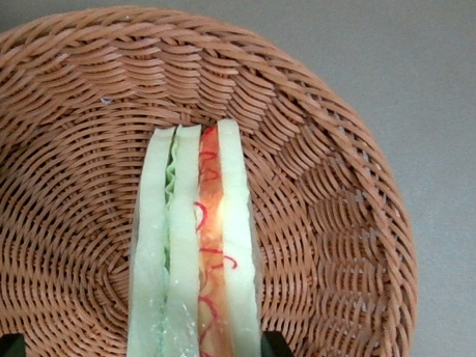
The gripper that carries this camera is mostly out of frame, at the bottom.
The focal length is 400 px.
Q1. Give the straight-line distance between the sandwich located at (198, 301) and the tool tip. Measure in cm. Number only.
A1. 2.3

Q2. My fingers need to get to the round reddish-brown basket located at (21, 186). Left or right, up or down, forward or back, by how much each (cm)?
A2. 9.4 to the left, 5.4 up and 8.7 forward

